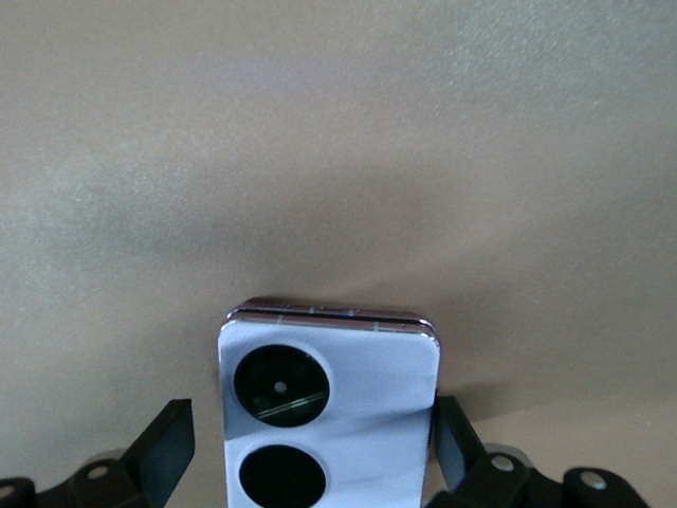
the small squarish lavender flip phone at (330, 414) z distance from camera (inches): 5.5
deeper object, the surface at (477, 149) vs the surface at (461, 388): surface at (461, 388)
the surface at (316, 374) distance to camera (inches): 5.3
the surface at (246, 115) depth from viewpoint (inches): 5.1
